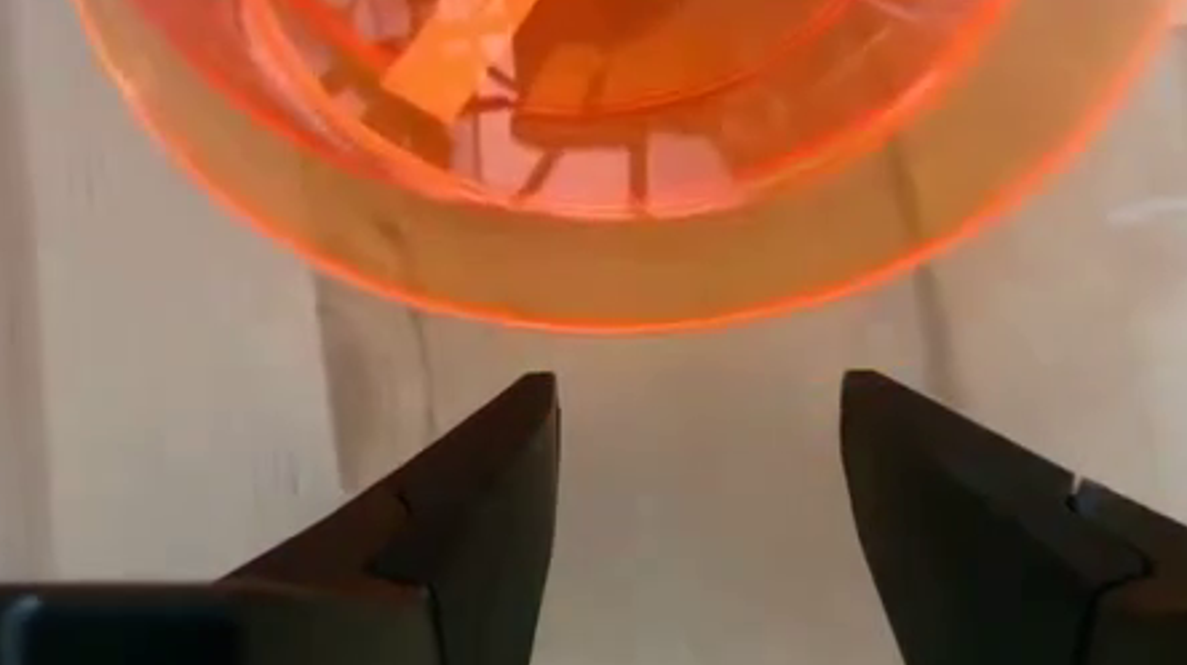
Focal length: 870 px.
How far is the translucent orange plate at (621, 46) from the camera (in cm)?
13.7
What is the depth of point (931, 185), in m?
0.131
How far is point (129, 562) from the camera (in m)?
0.122
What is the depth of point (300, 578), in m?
0.056
